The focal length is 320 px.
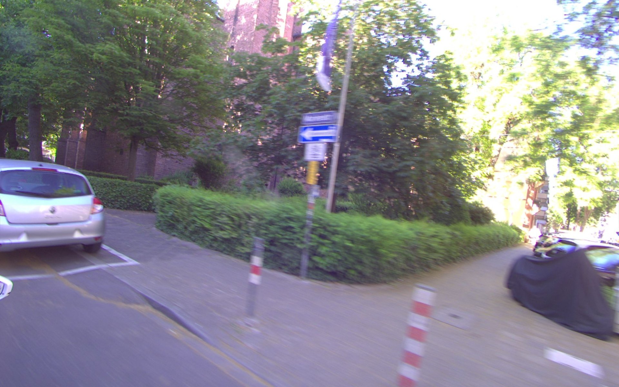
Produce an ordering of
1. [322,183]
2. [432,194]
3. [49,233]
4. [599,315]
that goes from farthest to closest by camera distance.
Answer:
[432,194]
[322,183]
[599,315]
[49,233]

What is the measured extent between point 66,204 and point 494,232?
18.3m

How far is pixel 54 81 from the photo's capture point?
13.0 meters

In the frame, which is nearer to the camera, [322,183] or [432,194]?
[322,183]

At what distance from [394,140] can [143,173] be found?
22048 mm

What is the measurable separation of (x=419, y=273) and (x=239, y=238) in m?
4.47

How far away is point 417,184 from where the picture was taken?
36.3ft

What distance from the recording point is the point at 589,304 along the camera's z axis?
527cm

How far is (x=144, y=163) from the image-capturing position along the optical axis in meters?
25.2

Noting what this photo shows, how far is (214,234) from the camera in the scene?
692cm

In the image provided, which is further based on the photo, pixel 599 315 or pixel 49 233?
pixel 599 315

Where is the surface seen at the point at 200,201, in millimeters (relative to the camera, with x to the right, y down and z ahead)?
(-2572, -14, 7379)

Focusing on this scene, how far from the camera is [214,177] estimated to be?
18.3m

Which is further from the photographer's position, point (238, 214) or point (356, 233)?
point (238, 214)

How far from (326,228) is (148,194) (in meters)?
9.30

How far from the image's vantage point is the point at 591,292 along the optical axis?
17.2 ft

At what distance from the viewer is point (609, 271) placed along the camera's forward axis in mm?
8242

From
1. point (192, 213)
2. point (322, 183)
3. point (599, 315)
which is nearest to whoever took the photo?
point (599, 315)

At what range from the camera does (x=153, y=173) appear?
24845 millimetres

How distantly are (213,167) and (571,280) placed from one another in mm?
16845

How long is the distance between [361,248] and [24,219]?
517 cm

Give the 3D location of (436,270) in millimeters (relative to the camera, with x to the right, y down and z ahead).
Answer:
(3471, 1815, 8792)

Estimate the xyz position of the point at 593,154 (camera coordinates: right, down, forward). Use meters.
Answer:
(25.03, -4.05, 28.22)
